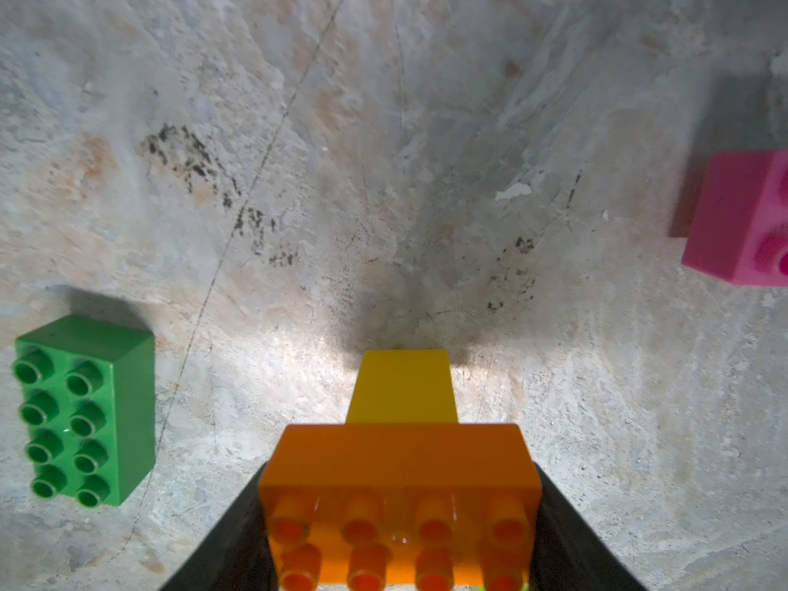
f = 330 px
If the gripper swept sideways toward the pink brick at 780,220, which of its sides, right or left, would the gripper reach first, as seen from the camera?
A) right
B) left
B
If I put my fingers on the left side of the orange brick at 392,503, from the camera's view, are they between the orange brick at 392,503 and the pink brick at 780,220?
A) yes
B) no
B
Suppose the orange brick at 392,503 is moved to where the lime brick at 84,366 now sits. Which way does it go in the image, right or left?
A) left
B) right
A
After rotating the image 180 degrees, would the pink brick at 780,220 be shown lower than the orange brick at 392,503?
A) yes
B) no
A
